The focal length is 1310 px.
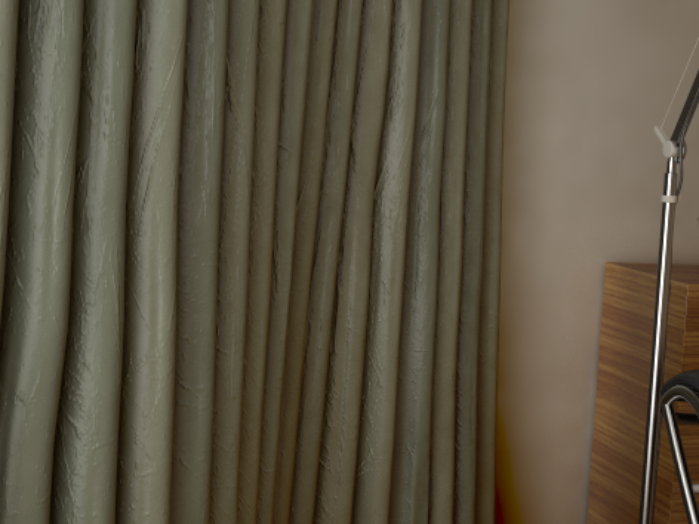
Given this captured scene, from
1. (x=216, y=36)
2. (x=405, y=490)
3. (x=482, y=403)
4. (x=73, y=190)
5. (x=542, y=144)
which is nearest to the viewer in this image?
(x=73, y=190)

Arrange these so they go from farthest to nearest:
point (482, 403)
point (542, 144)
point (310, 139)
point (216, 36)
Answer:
point (542, 144), point (482, 403), point (310, 139), point (216, 36)

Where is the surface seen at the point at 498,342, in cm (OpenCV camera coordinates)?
(33, 18, 287)

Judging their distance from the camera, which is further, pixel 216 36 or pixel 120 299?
pixel 216 36

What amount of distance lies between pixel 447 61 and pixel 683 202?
89 cm

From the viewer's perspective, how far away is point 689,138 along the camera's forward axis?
3186 millimetres

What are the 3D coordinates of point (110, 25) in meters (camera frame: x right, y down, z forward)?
(-0.31, -0.31, 1.73)

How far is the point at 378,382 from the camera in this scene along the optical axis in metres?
2.55

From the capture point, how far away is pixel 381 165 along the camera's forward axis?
251 centimetres

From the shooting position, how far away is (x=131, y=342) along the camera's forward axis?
1854 mm

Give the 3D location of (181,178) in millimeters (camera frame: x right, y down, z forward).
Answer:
(-240, -121, 1918)

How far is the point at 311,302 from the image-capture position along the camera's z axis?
2.38 m

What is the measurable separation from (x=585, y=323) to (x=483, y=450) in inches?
19.4

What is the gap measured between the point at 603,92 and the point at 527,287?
51cm

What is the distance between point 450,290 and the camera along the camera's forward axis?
268 centimetres

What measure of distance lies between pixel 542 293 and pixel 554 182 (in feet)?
0.89

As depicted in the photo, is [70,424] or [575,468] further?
[575,468]

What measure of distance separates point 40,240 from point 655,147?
6.19 ft

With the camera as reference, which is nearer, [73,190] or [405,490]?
[73,190]

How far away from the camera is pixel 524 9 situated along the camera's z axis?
9.99ft

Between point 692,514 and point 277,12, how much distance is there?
1.09 m

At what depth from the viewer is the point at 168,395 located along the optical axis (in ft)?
6.14

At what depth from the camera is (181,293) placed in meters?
1.94
